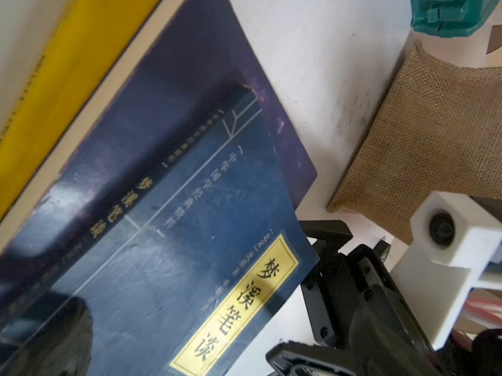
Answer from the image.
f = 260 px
Estimate the sideways and vertical offset of the book at (187, 61) from the gripper's line of sight. Use centimetres. Just the number. Positive means left and down. [1.2, -8.0]
If we only count the gripper's forward direction, how far is the yellow title label at (270, 270) from the fingertips, in centimetres? Just the number. 5.8
Work out how far the book at (187, 61) is from the camera's viewpoint. Use centimetres. Just the number. 8.9
Side of the yellow title label at (270, 270) with respect to the end effector: left or right? right
